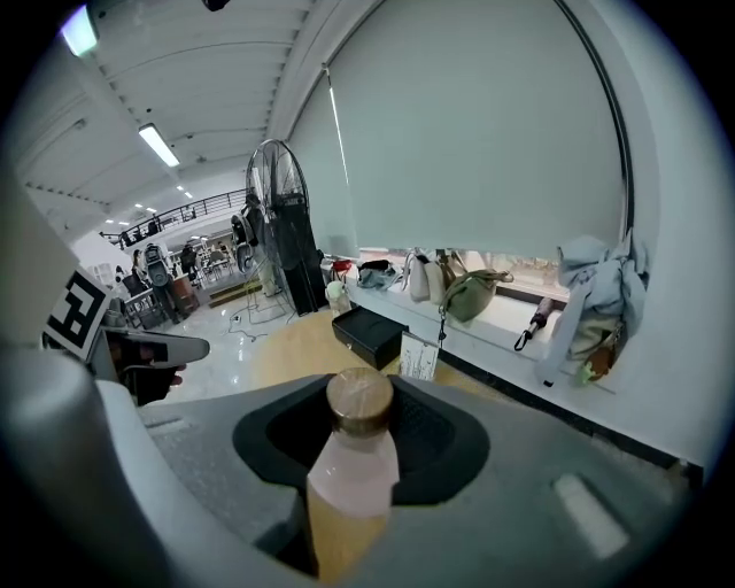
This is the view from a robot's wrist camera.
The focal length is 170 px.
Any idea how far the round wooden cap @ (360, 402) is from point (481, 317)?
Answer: I'd say 798 mm.
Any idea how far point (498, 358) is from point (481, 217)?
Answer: I'd say 667 mm.
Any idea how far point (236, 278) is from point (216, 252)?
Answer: I'd say 1142 mm.
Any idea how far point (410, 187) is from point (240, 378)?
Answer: I'd say 1766 mm.
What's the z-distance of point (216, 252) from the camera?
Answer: The camera is 3716 mm from point (216, 252).
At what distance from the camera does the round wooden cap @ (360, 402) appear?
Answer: Maybe 86 mm.
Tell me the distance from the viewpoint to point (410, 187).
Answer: It's roughly 944 mm from the lens.
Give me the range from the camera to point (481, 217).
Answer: 706 mm or so.
